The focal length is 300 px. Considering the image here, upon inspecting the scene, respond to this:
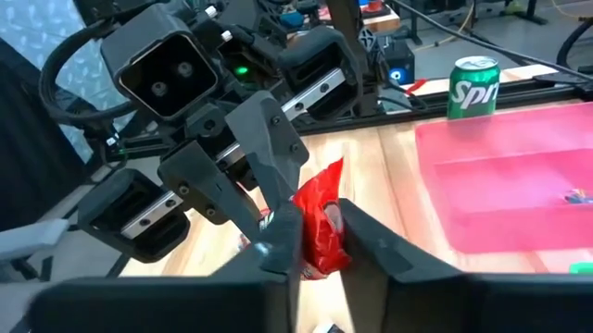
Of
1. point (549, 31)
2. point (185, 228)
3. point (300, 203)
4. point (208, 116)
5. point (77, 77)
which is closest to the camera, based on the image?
point (300, 203)

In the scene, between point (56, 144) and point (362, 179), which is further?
point (56, 144)

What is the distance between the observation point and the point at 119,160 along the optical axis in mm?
696

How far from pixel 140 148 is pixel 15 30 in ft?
7.286

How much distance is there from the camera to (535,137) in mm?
419

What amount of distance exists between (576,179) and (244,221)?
44.1cm

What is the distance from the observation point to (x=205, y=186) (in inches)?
6.28

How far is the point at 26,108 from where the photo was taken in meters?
2.080

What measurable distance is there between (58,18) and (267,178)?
3.012 m

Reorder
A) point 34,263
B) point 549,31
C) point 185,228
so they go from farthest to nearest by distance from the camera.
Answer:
point 549,31 → point 34,263 → point 185,228

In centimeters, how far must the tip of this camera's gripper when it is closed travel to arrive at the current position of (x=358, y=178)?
37.0

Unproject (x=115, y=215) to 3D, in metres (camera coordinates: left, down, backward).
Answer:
(0.107, 0.031, -0.179)

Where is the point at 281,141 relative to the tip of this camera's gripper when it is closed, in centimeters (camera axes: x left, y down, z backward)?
(1.9, -3.2, -6.6)

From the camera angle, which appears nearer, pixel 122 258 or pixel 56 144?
pixel 122 258

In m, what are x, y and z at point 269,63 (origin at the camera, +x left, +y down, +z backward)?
(0.024, -0.094, -0.279)

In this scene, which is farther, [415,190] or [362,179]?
[362,179]

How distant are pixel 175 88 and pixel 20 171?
2636mm

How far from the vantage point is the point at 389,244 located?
71 mm

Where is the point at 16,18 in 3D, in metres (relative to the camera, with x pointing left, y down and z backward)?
(1.903, -0.999, -2.045)

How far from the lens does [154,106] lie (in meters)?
0.170

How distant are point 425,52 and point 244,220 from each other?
12.355 ft

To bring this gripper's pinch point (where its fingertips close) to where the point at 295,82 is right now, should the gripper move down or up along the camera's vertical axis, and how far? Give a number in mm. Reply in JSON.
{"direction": "up", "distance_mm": 69}

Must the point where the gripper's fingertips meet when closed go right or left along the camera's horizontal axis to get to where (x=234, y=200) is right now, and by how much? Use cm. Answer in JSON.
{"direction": "left", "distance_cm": 4.1}

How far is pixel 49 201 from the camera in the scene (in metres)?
2.263

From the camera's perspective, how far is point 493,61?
0.423 meters

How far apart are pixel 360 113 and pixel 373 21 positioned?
3.550ft

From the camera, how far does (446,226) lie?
33.0 centimetres
